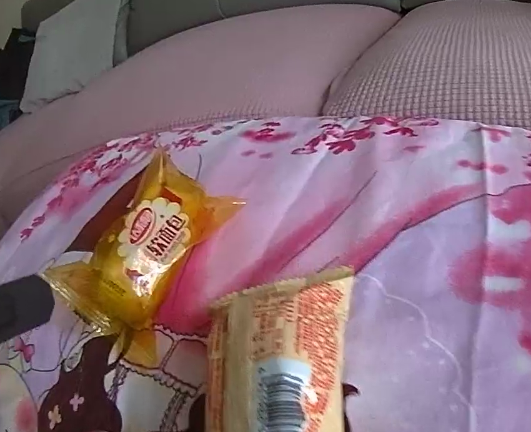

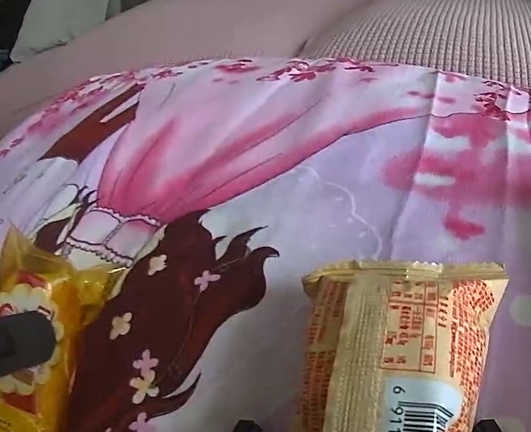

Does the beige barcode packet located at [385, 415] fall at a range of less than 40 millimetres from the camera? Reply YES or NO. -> NO.
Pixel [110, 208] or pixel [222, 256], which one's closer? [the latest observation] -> Going with pixel [222, 256].
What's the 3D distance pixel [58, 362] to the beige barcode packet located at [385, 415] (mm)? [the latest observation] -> Roughly 124 millimetres in a straight line.
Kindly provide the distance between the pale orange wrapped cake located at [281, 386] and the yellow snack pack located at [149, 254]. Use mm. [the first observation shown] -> I'd say 99 millimetres.
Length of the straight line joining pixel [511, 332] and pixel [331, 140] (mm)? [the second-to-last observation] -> 188 millimetres or so.
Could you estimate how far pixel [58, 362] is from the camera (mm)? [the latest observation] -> Its depth is about 128 millimetres.
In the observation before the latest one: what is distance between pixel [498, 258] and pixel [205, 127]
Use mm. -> Close to 292 millimetres.
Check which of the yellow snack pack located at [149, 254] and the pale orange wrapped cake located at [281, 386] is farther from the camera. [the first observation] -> The yellow snack pack is more distant.
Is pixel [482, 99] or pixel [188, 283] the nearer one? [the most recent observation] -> Pixel [188, 283] is in front.
